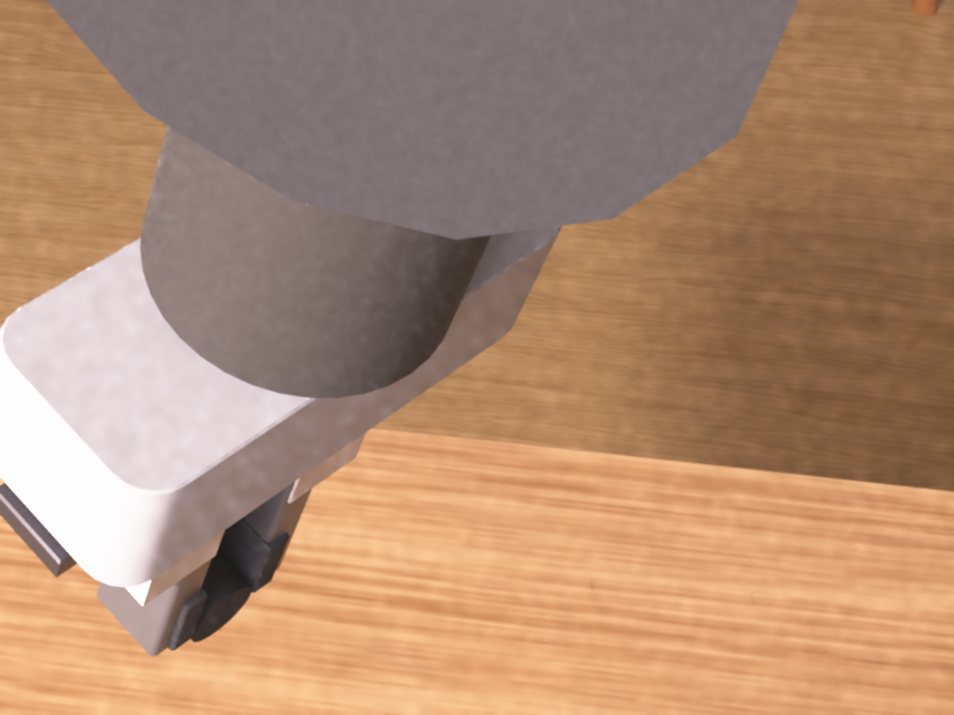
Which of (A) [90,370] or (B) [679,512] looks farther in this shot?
(B) [679,512]

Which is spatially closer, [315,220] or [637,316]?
[315,220]

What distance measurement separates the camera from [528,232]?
450 mm

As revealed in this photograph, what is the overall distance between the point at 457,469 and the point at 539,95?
25.92 inches

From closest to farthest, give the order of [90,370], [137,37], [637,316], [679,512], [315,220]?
[137,37]
[315,220]
[90,370]
[679,512]
[637,316]

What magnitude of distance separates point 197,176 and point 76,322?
0.148 feet

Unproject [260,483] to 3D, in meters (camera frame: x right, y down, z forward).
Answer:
(-0.041, 0.024, 0.428)

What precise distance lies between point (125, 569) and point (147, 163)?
184.1cm

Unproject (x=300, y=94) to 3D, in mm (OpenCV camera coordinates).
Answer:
(-23, -35, 304)

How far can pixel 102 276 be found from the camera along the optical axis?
417 mm

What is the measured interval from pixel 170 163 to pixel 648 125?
0.414ft

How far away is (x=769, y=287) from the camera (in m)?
2.112

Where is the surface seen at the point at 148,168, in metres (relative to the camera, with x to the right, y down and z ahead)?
(-0.319, -0.183, 2.219)

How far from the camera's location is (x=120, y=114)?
2274 millimetres

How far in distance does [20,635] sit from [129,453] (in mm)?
509

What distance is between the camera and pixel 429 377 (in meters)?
0.459

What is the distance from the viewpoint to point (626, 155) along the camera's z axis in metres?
0.294

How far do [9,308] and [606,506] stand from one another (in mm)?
1254

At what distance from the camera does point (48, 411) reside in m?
0.399

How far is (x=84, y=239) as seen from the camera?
2.149 metres

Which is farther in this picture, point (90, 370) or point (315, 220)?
point (90, 370)

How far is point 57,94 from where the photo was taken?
229.5 cm

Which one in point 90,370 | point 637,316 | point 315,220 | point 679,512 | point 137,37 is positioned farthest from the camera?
point 637,316
